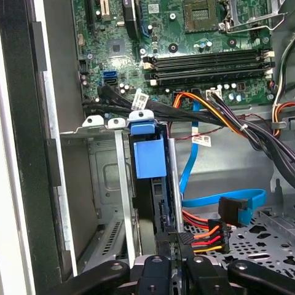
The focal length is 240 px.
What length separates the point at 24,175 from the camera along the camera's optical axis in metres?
0.159

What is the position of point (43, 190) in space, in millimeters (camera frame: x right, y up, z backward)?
(-67, -28, -159)

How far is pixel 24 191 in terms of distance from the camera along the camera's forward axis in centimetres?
15.9

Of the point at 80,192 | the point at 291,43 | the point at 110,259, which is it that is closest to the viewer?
the point at 110,259

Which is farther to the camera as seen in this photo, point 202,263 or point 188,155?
point 188,155

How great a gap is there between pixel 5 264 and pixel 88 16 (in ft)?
1.154

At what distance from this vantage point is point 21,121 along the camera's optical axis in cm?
15.8

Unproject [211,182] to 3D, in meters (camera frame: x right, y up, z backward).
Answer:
(0.088, -0.048, -0.331)

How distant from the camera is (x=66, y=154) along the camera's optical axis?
23.1 centimetres

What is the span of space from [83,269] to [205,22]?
12.05 inches

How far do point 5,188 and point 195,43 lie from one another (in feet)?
1.052

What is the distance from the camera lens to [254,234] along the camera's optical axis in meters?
0.270

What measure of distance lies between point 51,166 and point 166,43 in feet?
0.731

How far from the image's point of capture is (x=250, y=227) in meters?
0.291

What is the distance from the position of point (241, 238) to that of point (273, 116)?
0.499 ft

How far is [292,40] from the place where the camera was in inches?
11.62

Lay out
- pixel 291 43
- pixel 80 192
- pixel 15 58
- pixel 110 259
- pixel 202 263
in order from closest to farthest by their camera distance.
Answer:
pixel 202 263
pixel 15 58
pixel 110 259
pixel 80 192
pixel 291 43

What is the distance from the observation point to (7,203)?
341 millimetres

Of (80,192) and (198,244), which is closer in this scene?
(198,244)

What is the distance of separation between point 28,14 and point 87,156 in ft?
0.612

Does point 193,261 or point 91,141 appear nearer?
point 193,261

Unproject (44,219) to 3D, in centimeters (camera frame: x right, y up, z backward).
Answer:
(-6.7, -4.7, -16.0)

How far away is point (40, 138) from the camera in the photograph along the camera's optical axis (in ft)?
0.519
